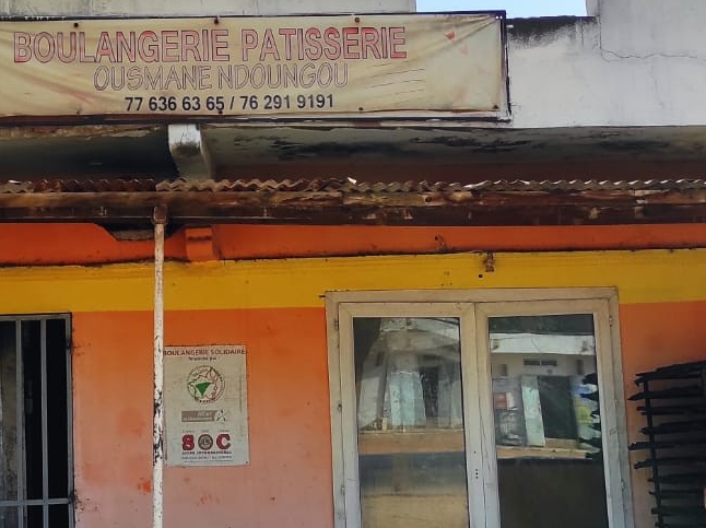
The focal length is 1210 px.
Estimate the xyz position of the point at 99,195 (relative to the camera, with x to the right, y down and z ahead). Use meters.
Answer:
(-1.16, -0.32, 5.46)

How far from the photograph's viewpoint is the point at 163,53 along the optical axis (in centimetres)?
682

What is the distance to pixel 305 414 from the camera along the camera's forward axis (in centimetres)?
752

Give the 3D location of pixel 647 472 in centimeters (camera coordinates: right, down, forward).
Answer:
(178, 128, 774)

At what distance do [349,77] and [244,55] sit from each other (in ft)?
1.99

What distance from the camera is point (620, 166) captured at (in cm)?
802

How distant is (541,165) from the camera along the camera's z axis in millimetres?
8017

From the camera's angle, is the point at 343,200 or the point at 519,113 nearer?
the point at 343,200

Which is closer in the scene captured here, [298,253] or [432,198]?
[432,198]

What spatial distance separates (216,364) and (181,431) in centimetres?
47

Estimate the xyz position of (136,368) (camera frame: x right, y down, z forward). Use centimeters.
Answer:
(-135, 65, 745)

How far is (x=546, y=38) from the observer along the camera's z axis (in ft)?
23.5

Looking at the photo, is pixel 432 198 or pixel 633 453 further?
pixel 633 453

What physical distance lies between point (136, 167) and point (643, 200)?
3094mm

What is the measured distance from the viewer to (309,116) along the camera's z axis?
6.81 meters

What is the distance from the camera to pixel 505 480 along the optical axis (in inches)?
303

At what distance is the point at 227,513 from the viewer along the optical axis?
7.39 metres

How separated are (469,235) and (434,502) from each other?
1.67 metres

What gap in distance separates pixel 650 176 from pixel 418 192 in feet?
9.50

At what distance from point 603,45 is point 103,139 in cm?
291

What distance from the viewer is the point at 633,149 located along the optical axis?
7.65 metres
